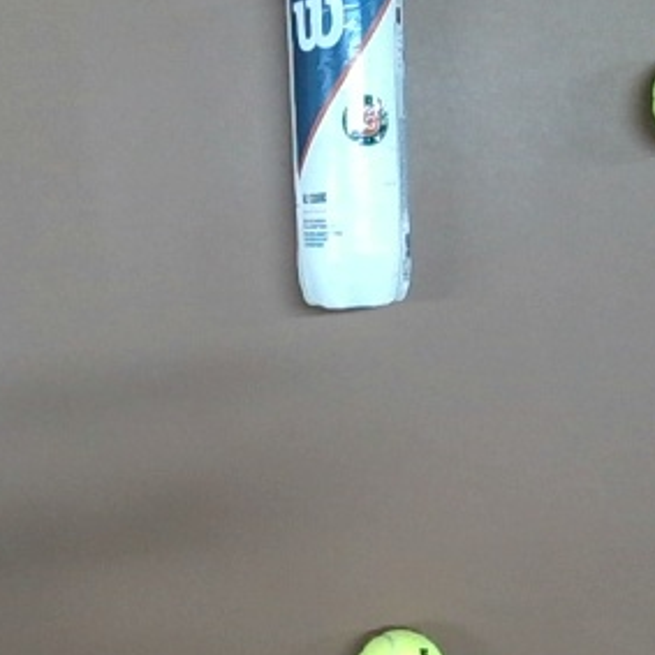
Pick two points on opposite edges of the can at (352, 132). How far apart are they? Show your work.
Actual size ≈ 7.2 cm
Opposite edges: (291, 135), (407, 130)
Apparent size = sqrt((407 - 291)^2 + (135 - 130)^2) = 116 px
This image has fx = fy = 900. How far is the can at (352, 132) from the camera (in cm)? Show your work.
Distance from the camera = focal length * actual size / apparent size = 900 * 7.2 / 116 = 55.9 cm
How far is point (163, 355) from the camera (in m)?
0.65
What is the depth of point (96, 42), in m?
0.61
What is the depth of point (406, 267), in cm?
58.5
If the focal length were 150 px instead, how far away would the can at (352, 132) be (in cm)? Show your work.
Distance from the camera = focal length * actual size / apparent size = 150 * 7.2 / 116 = 9.3 cm
